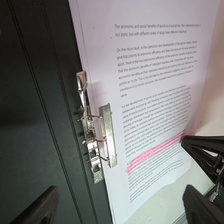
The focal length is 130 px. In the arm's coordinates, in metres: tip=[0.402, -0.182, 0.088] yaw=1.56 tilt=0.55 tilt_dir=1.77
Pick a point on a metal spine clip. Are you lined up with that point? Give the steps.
Metal spine clip: pixel (108, 135)
Spot straight below the gripper: (82, 145)
Offset right in the picture ≈ 0.029 m
Offset up in the picture ≈ 0.007 m
Picture right, in the arm's axes = (cos(yaw), sin(yaw)) = (cos(1.56), sin(1.56)) = (0.011, 1.000)
Picture up, in the arm's axes = (-sin(yaw), cos(yaw)) = (-1.000, 0.011)
Move = offset right × picture right + offset up × picture up = 0.029 × (0.011, 1.000) + 0.007 × (-1.000, 0.011) = (-0.007, 0.029) m
Target = tip + move = (0.402, -0.182) + (-0.007, 0.029) = (0.395, -0.153) m
Length of the move = √((-0.007)² + 0.029²) = 0.030 m
Lined up (within 0.02 m)? 0.030 ≥ 0.02, so no
